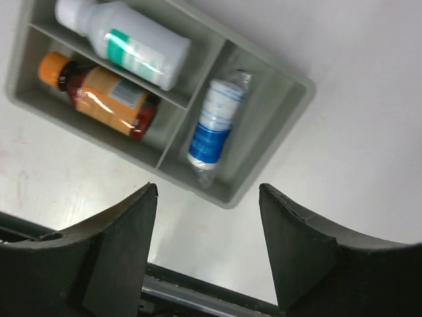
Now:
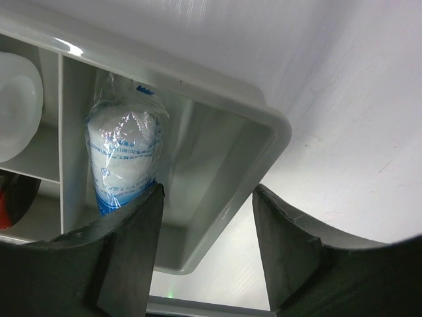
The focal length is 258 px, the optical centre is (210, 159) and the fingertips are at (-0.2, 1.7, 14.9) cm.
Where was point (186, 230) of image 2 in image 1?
[229, 185]
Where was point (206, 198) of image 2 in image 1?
[246, 158]
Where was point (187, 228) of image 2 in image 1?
[230, 184]
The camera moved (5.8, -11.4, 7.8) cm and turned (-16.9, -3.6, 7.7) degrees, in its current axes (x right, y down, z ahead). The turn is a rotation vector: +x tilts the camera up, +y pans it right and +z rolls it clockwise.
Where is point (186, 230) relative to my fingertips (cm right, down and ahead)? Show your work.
Same point in image 1: (229, 185)
Lens distortion: small
With the camera's turn undone = (229, 185) rotated by (16.9, 3.6, -7.7) degrees = (244, 104)
Shift in y = 104 - 230 = -126 px
Pixels from centre = 104 - 159 = -55 px
Depth = (focal length · move down - pixels from centre · move ahead) / shift = (258 · (-11.4) - (-55) · 7.8) / (-126) = (-2941.2 - (-429)) / (-126) = -2512.2 / (-126) = 19.9 cm
Right of the camera = (x - centre x) · depth / focal length = (186 - 210) · 19.9 / 258 = -1.9 cm
Down from the camera = (y - centre y) · depth / focal length = (230 - 159) · 19.9 / 258 = 5.5 cm
Offset = (right, down, depth) - fingertips = (-1.9, 5.5, 19.9) - (-0.2, 1.7, 14.9) = (-1.7, 3.8, 5.0) cm
Between the fingers? no
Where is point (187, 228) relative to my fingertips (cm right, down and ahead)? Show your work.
Same point in image 1: (230, 184)
Lens distortion: small
With the camera's turn undone = (230, 184) rotated by (16.9, 3.6, -7.7) degrees = (245, 103)
Shift in y = 103 - 228 = -125 px
Pixels from centre = 103 - 159 = -56 px
Depth = (focal length · move down - pixels from centre · move ahead) / shift = (258 · (-11.4) - (-56) · 7.8) / (-125) = (-2941.2 - (-436.8)) / (-125) = -2504.4 / (-125) = 20.0 cm
Right of the camera = (x - centre x) · depth / focal length = (187 - 210) · 20.0 / 258 = -1.8 cm
Down from the camera = (y - centre y) · depth / focal length = (228 - 159) · 20.0 / 258 = 5.3 cm
Offset = (right, down, depth) - fingertips = (-1.8, 5.3, 20.0) - (-0.2, 1.7, 14.9) = (-1.6, 3.6, 5.1) cm
Between the fingers? no
